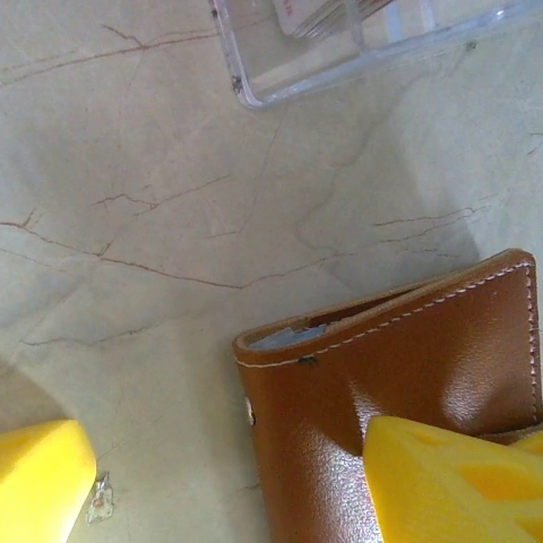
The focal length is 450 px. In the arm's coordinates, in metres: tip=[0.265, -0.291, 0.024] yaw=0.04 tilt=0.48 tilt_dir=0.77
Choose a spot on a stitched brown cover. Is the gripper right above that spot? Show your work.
Stitched brown cover: at (439, 351)
Going straight down, the gripper lands at: (207, 425)
Gap right in the picture ~ 0.048 m
Gap up in the picture ~ 0.016 m
Picture right, in the arm's axes = (cos(yaw), sin(yaw)) = (cos(0.04), sin(0.04)) = (0.999, 0.040)
Picture up, in the arm's axes = (-sin(yaw), cos(yaw)) = (-0.040, 0.999)
Move = gap right * picture right + gap up * picture up = 0.048 * (0.999, 0.040) + 0.016 * (-0.040, 0.999) = (0.047, 0.018) m
Target = tip + move = (0.265, -0.291) + (0.047, 0.018) = (0.312, -0.273) m
Length of the move = sqrt(0.047**2 + 0.018**2) = 0.050 m
Lined up (within 0.02 m)? 0.050 >= 0.02, so no
